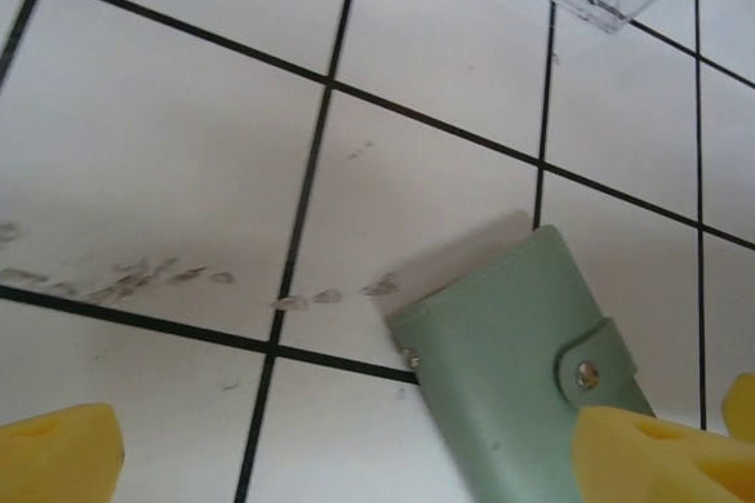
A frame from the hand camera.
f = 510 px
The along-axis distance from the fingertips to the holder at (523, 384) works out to 65 mm.
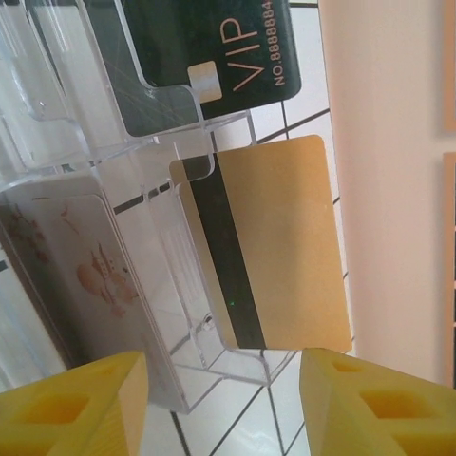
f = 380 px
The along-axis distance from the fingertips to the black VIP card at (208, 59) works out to 52 mm.
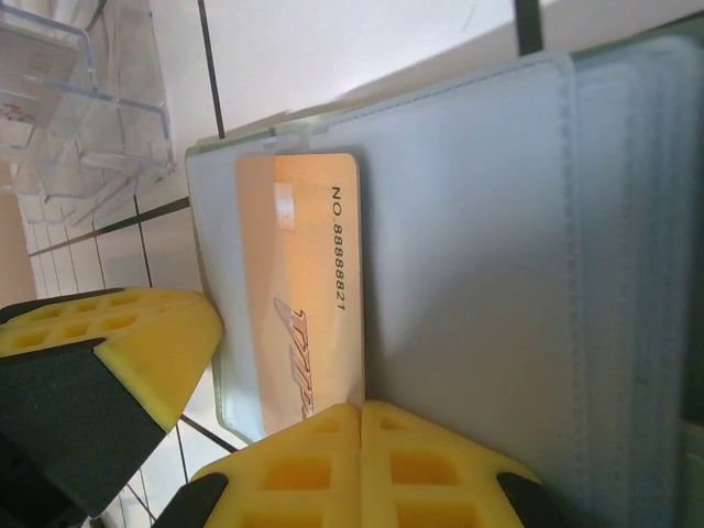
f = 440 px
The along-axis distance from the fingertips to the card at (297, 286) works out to 23 mm.
